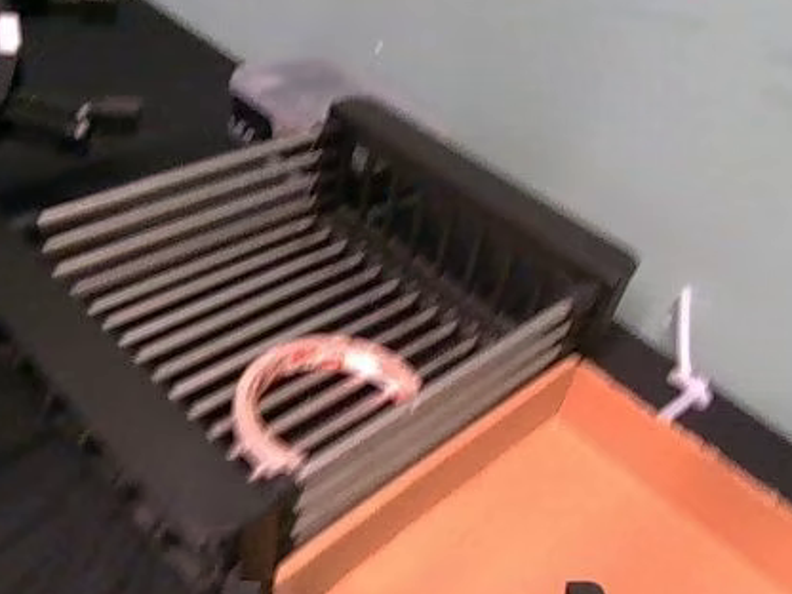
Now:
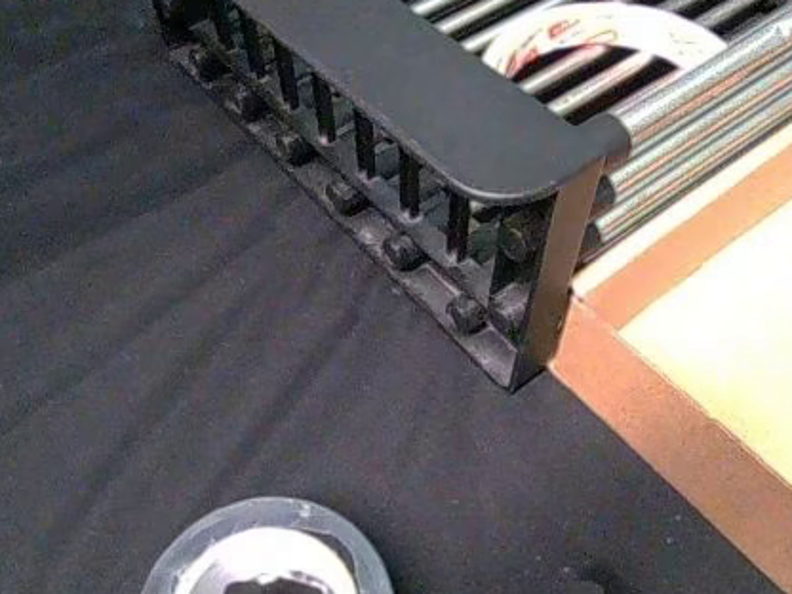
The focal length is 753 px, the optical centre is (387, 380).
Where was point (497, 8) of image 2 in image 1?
[258, 332]
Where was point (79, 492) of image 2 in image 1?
out of view
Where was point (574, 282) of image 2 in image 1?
[275, 573]
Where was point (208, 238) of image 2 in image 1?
[11, 514]
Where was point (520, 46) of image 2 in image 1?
[270, 368]
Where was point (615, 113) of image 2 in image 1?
[292, 470]
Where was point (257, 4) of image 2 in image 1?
[60, 378]
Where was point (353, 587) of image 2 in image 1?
out of view
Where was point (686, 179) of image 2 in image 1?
[360, 492]
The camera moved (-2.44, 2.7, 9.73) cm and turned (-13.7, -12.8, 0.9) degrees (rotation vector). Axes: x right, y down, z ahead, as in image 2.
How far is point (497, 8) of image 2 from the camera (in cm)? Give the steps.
In image 1: (258, 332)
Lens distortion: small
Without the rotation = (258, 332) rotated by (13.7, 12.8, -0.9) degrees = (424, 147)
Disparity in y = 147 - 8 = 139 px
Pixels from centre = 147 - 380 = -233 px
Depth = (focal length * move down - pixels from centre * move ahead) / disparity = (753 * 2.7 - (-233) * 9.73) / 139 = (2033.1 - (-2267.09)) / 139 = 4300.19 / 139 = 30.9 cm
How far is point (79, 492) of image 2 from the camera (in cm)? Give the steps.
In image 1: out of view, so can't triangulate
Depth by eye ≈ 21.2 cm
